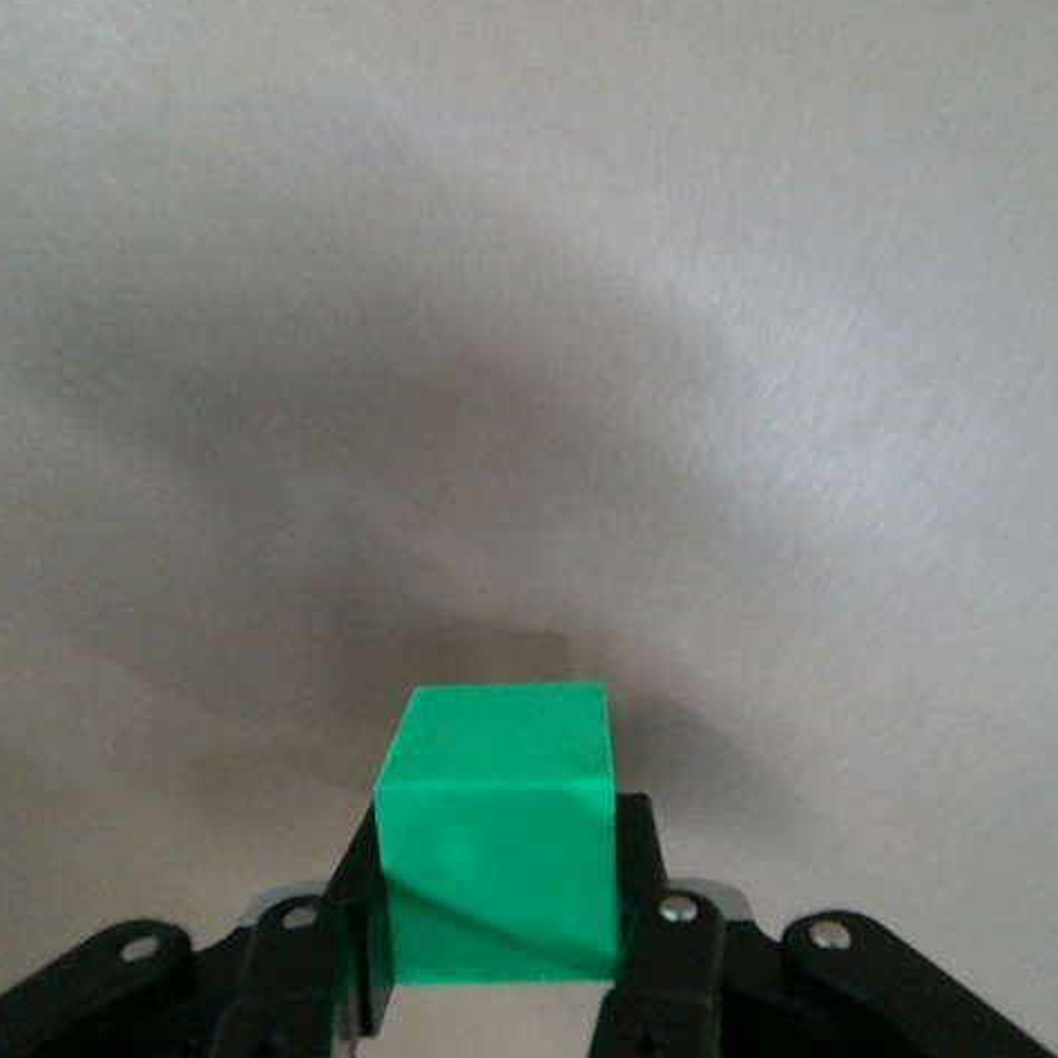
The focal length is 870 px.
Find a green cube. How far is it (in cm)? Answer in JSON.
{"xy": [496, 844], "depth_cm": 12.5}
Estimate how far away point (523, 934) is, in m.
0.13
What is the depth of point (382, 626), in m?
0.17
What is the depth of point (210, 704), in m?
0.18
